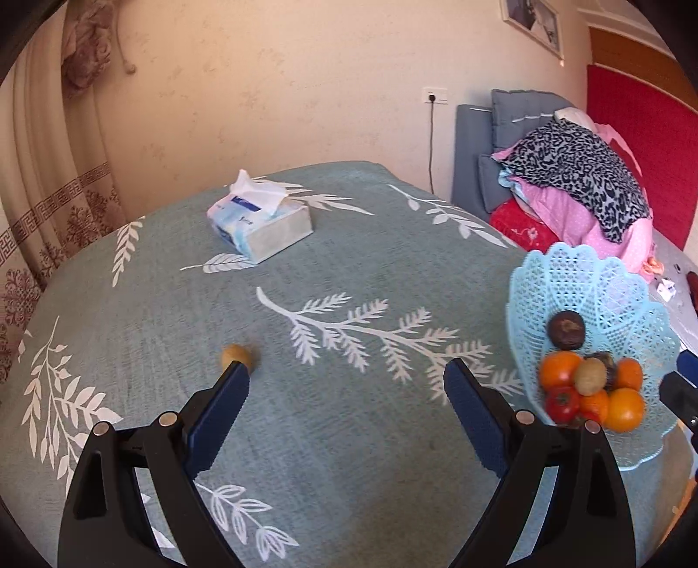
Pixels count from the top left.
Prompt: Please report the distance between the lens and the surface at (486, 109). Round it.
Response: 44in.

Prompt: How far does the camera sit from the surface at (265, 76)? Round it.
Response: 30in.

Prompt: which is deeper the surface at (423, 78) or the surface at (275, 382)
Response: The surface at (423, 78).

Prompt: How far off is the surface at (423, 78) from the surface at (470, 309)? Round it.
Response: 53in.

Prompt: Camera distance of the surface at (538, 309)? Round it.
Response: 8in.

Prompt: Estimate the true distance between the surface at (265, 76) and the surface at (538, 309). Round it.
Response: 44in.

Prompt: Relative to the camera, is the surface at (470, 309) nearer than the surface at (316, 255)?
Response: Yes.

